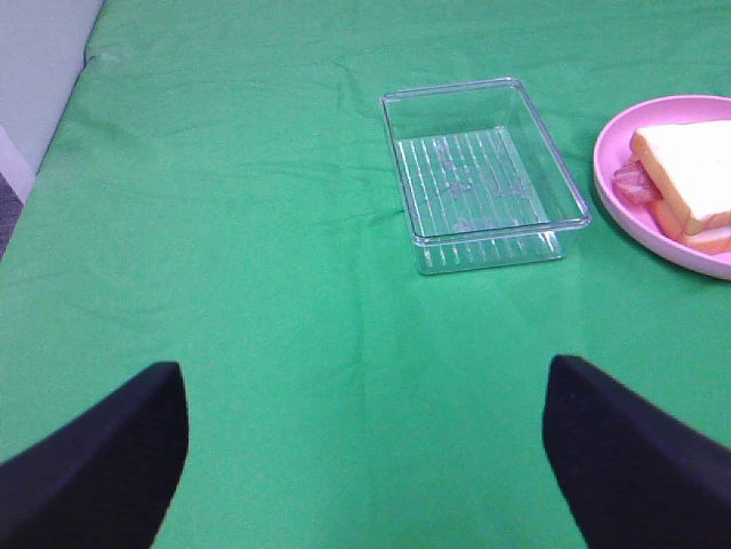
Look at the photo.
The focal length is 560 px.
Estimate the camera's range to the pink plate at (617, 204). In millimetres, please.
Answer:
449 millimetres
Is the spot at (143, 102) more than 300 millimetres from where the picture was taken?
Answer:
yes
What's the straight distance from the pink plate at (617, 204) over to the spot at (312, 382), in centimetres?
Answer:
27.5 centimetres
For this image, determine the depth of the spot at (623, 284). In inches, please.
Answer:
17.1 inches
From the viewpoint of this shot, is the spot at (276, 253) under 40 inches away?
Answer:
yes
